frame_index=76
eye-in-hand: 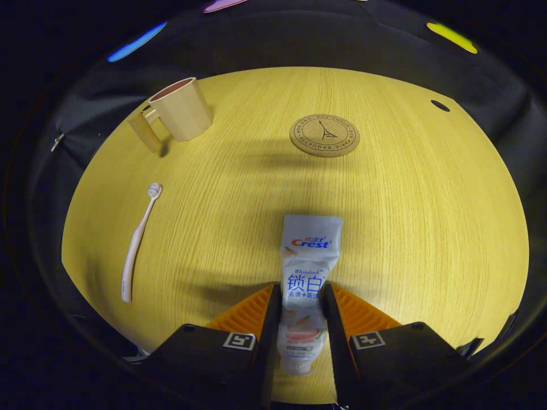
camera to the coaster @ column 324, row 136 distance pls 218 millimetres.
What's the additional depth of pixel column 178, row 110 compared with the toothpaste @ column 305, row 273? 88 millimetres.
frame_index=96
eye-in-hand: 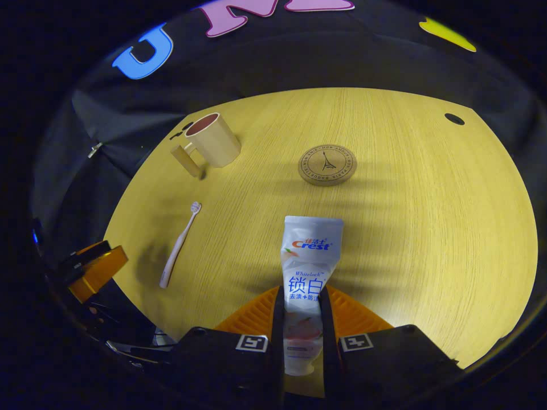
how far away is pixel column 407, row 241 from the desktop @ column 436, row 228 50 millimetres.
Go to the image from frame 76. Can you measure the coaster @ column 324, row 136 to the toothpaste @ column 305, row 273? 192 millimetres.
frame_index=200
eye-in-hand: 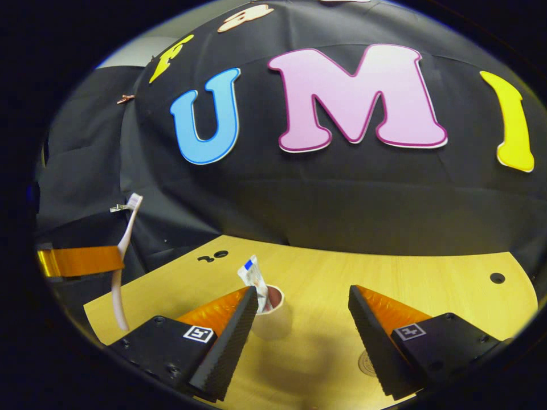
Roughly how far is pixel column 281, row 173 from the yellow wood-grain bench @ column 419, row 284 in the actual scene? 457 millimetres.
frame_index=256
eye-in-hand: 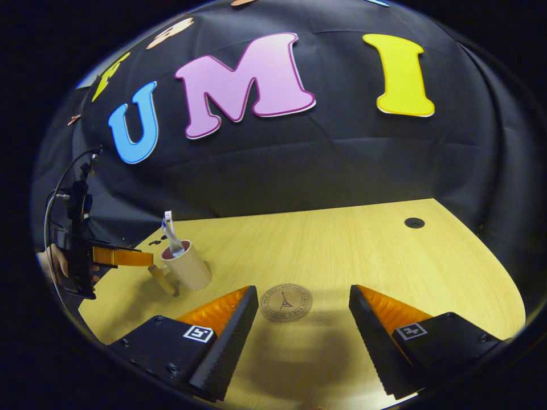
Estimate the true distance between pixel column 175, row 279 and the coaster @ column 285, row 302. 298 millimetres.
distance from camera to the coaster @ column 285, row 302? 262 millimetres.
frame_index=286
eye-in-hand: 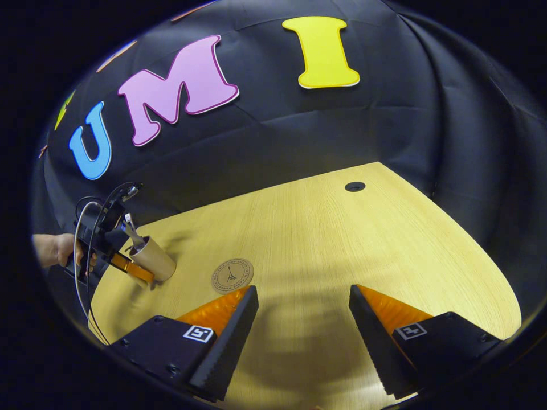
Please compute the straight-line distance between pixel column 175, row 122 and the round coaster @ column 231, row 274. 469 millimetres.
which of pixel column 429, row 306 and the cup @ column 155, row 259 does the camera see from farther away The cup @ column 155, row 259.
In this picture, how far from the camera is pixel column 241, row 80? 362 millimetres.
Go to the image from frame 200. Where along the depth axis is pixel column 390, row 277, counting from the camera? 339 millimetres.
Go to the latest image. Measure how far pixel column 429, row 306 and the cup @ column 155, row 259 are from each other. 508 millimetres.
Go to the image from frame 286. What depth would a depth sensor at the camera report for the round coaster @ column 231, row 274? 315 millimetres.
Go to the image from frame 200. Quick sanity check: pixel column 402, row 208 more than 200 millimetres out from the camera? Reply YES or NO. YES.
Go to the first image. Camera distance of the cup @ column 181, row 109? 205 millimetres.
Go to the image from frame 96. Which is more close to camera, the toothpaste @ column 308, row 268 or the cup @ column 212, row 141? The toothpaste.
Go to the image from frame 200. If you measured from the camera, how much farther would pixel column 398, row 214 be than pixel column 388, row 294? 63 millimetres.
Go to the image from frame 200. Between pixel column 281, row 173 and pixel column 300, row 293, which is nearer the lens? Pixel column 300, row 293.
